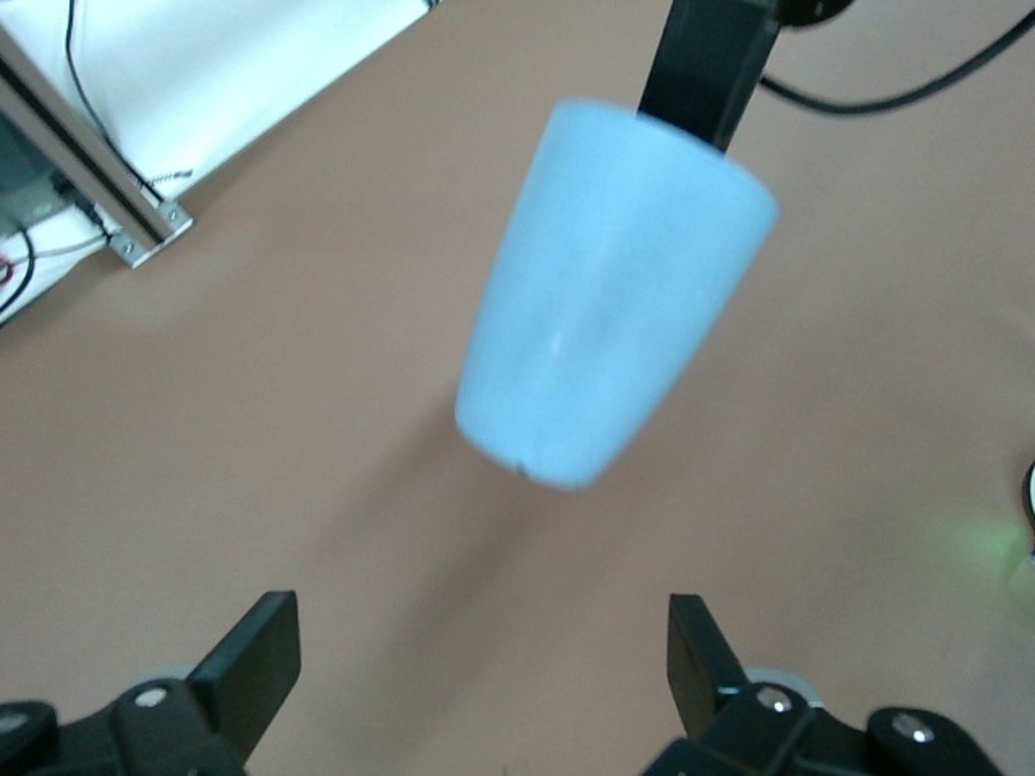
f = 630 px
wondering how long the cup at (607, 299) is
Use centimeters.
It comes to about 16.1 cm.
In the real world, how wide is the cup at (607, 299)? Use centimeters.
I'd say 10.2 cm.
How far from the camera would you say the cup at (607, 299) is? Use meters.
Approximately 0.266 m.
